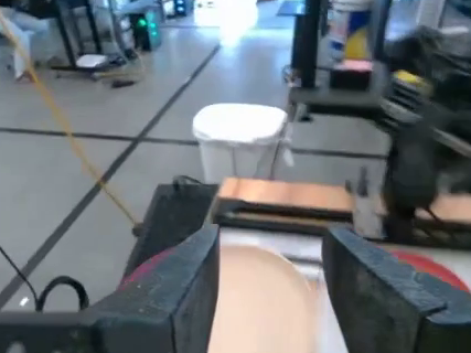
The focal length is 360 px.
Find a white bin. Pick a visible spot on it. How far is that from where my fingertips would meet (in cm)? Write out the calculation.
Where the fingertips would meet: pixel (275, 245), depth ≈ 11.0 cm
White bin: pixel (237, 129), depth ≈ 145.7 cm
Ahead = object depth - fingertip depth = 145.7 - 11.0 = 134.7 cm
Right of the fingertips ≈ -3.0 cm
Down from the fingertips ≈ -23.7 cm
Total distance = sqrt(ahead^2 + right^2 + down^2) = sqrt(134.7^2 + (-3.0)^2 + (-23.7)^2) = 136.8 cm
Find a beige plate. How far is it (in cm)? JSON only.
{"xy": [263, 338], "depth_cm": 35.9}
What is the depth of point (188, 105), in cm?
303.3
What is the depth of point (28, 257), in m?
1.78
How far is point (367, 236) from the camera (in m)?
0.69
